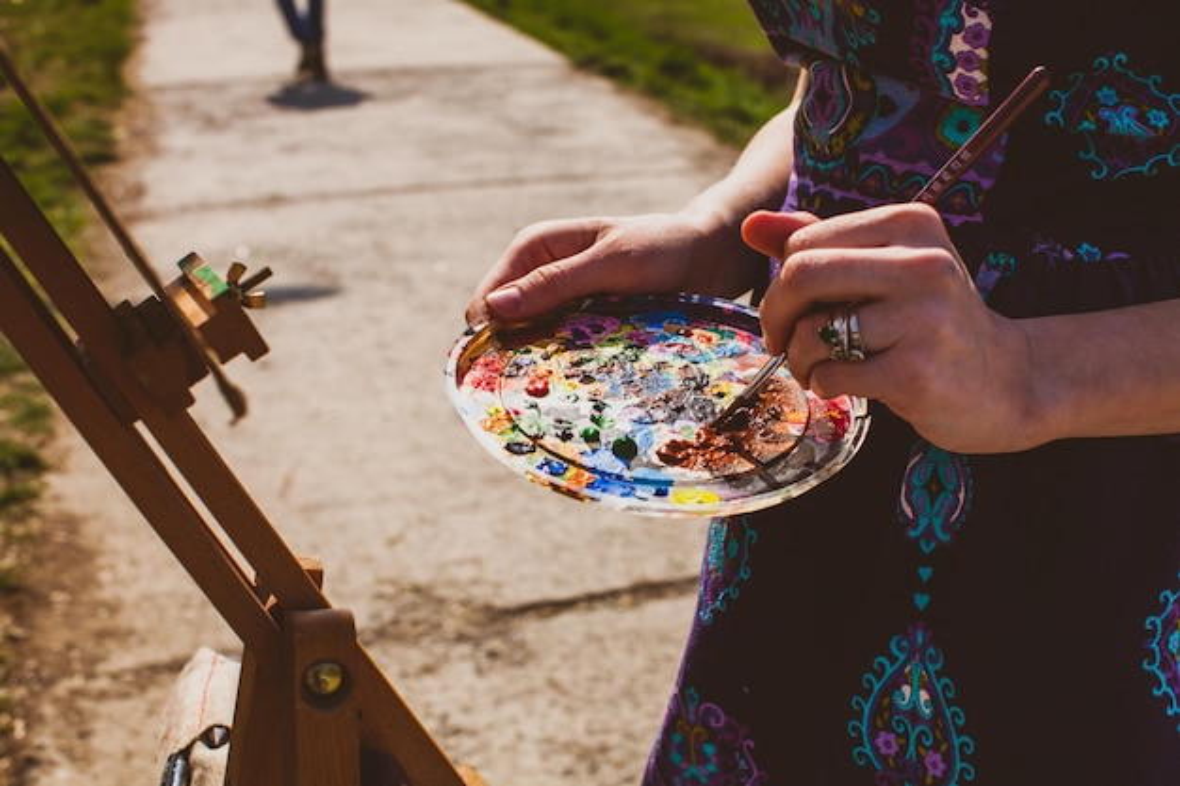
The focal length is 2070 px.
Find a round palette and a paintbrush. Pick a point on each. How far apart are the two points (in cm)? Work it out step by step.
Round palette: pixel (647, 408), depth ≈ 109.2 cm
Paintbrush: pixel (928, 198), depth ≈ 98.3 cm
Gap in the image plane ≈ 16.5 cm
Depth gap = 109.2 − 98.3 = 10.9 cm
Straight-line distance = √(gap in the image plane² + depth gap²) = √(16.5² + 10.9²) = 19.8 cm
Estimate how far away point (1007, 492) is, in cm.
102.9
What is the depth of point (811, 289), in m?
0.919
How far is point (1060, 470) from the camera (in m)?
1.021
